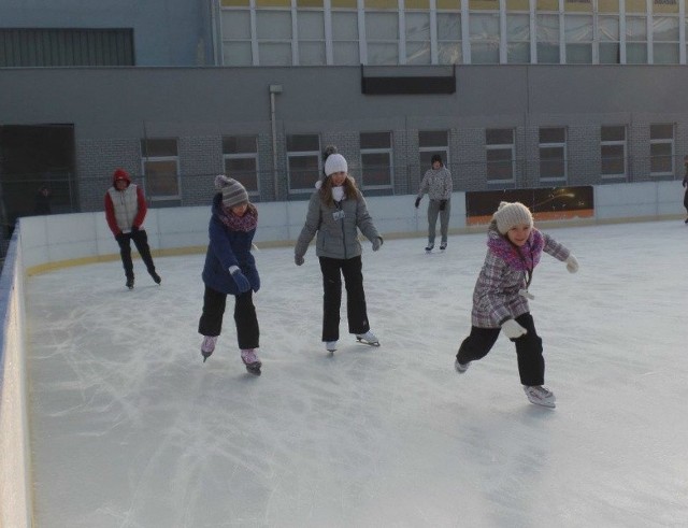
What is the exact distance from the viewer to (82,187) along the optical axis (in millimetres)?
17781

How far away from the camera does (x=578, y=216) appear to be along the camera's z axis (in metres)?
20.8

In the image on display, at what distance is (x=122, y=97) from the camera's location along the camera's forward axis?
21234 millimetres

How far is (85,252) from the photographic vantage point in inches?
624

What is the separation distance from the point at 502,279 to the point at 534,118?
20.4 m

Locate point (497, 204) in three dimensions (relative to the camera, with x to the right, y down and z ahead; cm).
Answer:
(325, -126, 1970)

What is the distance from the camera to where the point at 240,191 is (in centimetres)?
566

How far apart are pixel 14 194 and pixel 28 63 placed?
25.8ft

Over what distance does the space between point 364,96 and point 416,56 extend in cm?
221

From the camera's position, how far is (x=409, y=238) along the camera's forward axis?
19.3 metres

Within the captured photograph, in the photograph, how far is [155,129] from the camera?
2130 centimetres

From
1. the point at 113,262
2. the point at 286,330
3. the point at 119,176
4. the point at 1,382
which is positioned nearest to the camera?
the point at 1,382

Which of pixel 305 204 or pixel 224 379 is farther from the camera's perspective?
pixel 305 204

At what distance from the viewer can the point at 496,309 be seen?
15.3ft

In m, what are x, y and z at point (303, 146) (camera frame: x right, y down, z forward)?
(-0.98, -2.86, 22.66)

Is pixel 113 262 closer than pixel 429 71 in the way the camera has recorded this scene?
Yes

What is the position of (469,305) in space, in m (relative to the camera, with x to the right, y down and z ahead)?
(1.17, 0.39, 8.66)

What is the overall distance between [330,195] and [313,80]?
1675 centimetres

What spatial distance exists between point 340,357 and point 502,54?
19.9m

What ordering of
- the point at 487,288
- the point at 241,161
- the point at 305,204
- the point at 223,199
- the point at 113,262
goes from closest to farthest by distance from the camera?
1. the point at 487,288
2. the point at 223,199
3. the point at 113,262
4. the point at 305,204
5. the point at 241,161

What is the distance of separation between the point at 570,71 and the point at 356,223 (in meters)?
19.8

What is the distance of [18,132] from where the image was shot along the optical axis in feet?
72.7
